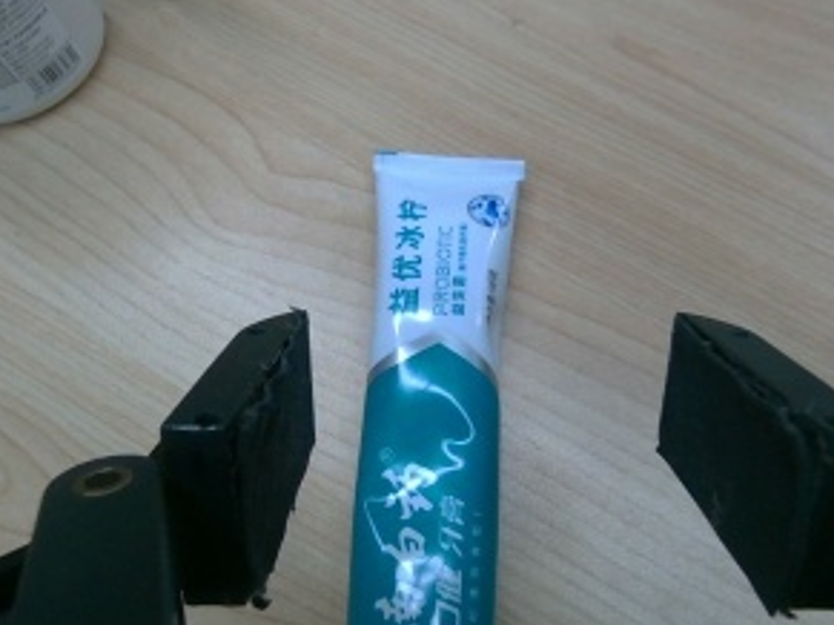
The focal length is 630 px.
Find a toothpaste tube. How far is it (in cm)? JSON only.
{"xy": [425, 537], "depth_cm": 13.8}
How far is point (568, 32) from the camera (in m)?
0.221
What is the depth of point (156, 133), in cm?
20.7
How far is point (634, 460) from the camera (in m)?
0.166
